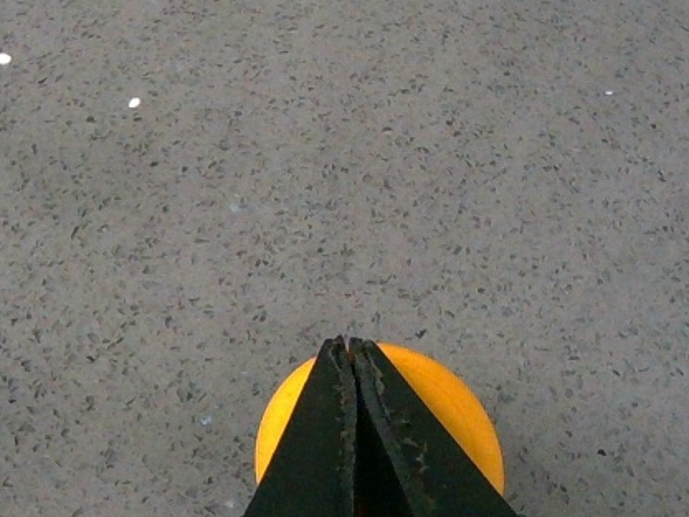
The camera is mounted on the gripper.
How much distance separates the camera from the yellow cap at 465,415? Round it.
11 centimetres.
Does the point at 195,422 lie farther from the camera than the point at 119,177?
No.
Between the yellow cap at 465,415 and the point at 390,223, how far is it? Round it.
12 centimetres.
